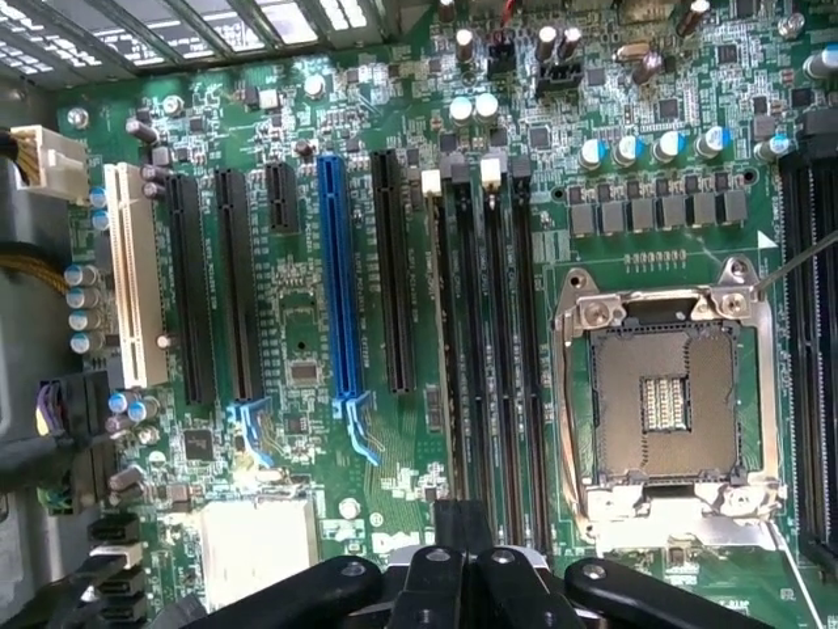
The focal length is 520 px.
### How far back from the lens is the CPU socket? Give it in centimeters.
18.8

### Does the CPU socket measure wider than 4 centimetres across? Write 1 for yes and 0 for no.
1

### Let me know the depth of the motherboard. Give it in centimeters.
19.6

